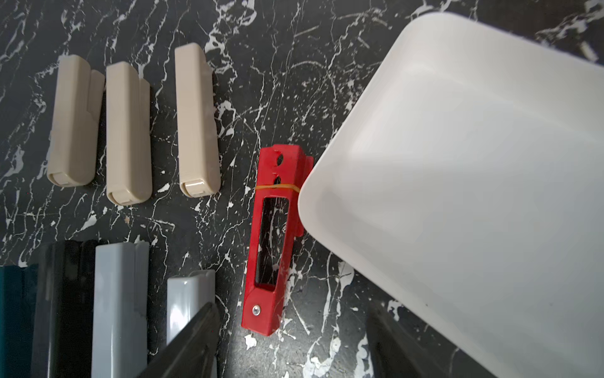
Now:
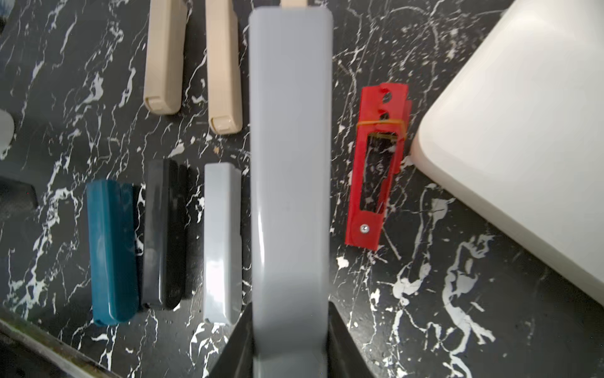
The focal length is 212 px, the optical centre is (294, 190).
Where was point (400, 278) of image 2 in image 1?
[310, 357]
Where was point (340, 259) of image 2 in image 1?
[248, 337]
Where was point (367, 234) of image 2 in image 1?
[260, 316]
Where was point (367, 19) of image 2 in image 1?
[270, 76]
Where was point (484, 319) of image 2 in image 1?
out of view
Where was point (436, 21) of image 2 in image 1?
[334, 74]
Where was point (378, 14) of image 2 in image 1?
[279, 70]
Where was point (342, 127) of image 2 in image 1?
[247, 188]
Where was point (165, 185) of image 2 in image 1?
[56, 272]
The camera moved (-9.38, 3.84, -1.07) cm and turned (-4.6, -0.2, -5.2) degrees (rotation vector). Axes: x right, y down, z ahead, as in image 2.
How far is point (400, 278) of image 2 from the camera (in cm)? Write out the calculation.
Same point in image 1: (310, 357)
Lens distortion: small, but non-square pixels can throw off triangulation
Depth by eye ≈ 19.1 cm
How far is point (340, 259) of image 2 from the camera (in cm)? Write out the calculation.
Same point in image 1: (248, 337)
Lens distortion: small, but non-square pixels can throw off triangulation
Depth by eye ≈ 20.3 cm
